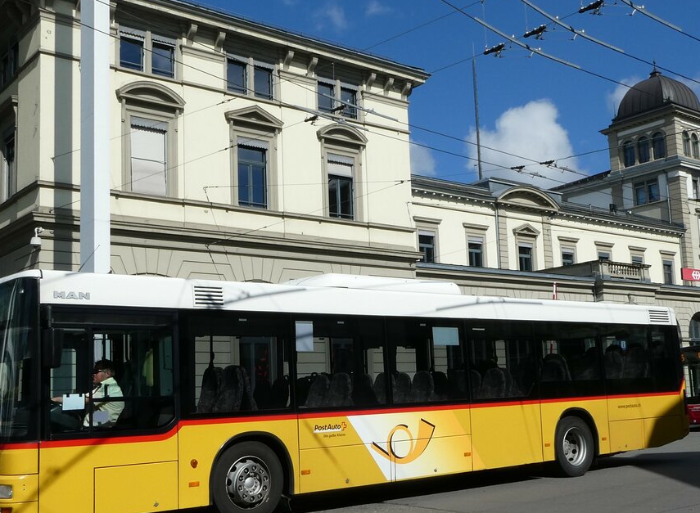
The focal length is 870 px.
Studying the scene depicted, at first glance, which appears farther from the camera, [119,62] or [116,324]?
[119,62]

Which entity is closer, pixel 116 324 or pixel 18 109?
pixel 116 324

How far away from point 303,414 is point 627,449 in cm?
675

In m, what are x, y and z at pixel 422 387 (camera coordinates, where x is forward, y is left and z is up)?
(12.33, -1.04, -1.87)

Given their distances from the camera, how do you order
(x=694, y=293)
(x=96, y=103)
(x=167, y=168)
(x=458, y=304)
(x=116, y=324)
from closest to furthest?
(x=116, y=324)
(x=458, y=304)
(x=96, y=103)
(x=167, y=168)
(x=694, y=293)

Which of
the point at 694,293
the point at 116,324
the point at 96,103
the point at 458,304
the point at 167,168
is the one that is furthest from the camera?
the point at 694,293

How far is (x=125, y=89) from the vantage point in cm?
2336

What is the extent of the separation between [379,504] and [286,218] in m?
14.8

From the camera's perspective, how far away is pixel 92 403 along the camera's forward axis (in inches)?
364

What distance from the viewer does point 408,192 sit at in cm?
2913

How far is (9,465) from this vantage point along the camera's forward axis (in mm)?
8679

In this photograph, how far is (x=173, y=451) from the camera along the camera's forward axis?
9.71 m

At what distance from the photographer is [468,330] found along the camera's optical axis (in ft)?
42.7

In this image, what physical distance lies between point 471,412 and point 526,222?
108 feet

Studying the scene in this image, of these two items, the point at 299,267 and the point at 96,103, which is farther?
the point at 299,267

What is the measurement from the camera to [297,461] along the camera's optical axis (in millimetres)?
10803

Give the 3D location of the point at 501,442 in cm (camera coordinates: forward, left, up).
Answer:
(1314, -230, -283)

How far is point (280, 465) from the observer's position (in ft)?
35.2

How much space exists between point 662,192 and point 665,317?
144ft

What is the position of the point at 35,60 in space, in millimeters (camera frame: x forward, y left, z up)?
(22538, 8048, 5003)

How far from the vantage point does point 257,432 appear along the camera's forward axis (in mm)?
10477

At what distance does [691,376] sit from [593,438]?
14238mm

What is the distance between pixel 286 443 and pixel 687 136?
52898mm
